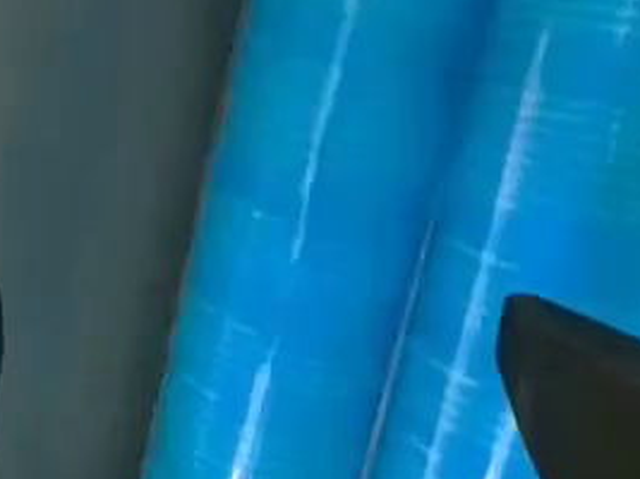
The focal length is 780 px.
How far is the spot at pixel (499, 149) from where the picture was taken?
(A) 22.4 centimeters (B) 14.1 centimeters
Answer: B
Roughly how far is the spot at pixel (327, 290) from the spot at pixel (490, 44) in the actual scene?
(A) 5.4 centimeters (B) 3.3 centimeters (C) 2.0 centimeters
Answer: A
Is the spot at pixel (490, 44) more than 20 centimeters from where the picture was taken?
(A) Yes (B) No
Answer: B
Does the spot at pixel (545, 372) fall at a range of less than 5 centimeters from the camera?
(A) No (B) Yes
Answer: A
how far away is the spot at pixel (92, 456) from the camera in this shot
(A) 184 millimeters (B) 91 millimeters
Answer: A
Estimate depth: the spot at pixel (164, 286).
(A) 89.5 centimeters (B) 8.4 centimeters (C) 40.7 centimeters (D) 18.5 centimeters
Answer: D
